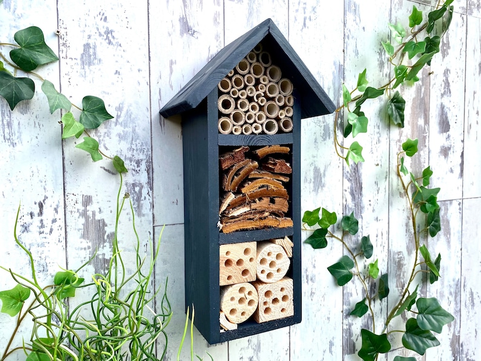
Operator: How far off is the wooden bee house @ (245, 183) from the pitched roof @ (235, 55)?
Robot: 11.9 centimeters
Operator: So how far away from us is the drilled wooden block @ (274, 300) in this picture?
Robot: 54.8 centimeters
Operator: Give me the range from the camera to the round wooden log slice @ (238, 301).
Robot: 53.4 centimeters
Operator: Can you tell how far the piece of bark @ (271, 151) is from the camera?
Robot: 53.5 centimeters
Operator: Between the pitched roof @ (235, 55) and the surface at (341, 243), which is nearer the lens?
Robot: The pitched roof @ (235, 55)
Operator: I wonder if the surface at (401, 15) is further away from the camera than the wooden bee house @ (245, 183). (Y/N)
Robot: Y
